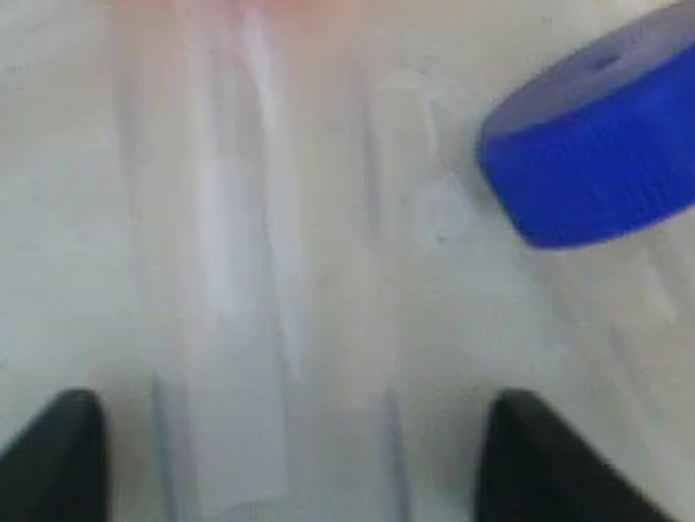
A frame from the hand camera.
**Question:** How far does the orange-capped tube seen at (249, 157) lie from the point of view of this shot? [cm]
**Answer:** 11.6 centimeters

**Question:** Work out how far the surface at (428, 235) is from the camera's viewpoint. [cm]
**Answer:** 12.7 centimeters

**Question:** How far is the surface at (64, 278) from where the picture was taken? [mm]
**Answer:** 128 millimeters

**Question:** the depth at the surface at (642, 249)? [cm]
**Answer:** 12.4 centimeters

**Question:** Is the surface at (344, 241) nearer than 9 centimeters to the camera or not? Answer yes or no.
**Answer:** No

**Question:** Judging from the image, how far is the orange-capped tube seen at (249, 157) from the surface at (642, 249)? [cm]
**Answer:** 4.8 centimeters

